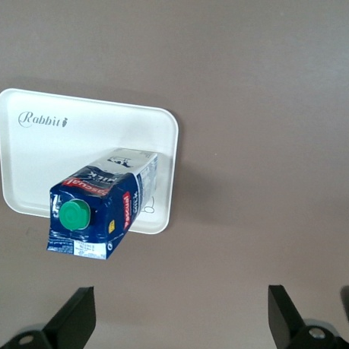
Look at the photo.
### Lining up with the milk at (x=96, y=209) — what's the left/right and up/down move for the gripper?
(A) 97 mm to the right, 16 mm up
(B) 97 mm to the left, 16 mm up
(B) 97 mm to the left, 16 mm up

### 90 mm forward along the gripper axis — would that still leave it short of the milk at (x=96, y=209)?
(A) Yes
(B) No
(A) Yes

